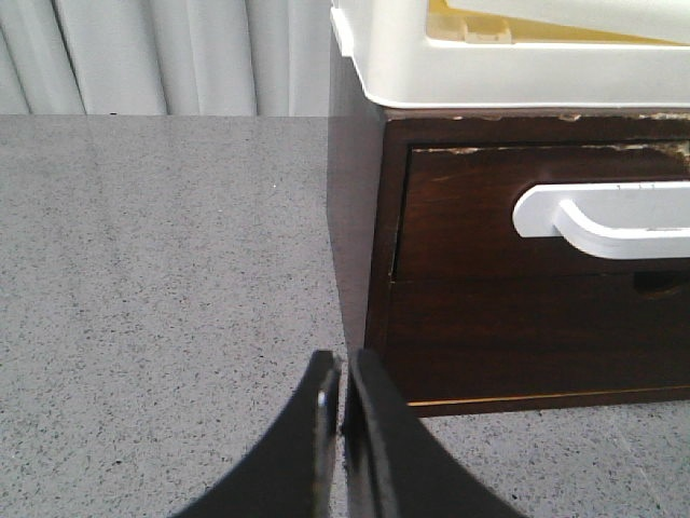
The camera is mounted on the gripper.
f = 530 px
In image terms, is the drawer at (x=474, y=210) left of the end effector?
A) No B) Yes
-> A) No
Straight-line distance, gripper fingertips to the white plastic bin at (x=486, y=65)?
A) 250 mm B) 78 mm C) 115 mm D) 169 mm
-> D) 169 mm
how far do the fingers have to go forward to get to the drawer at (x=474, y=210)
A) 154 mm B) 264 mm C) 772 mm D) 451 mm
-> A) 154 mm
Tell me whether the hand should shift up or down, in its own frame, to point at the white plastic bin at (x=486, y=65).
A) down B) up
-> B) up
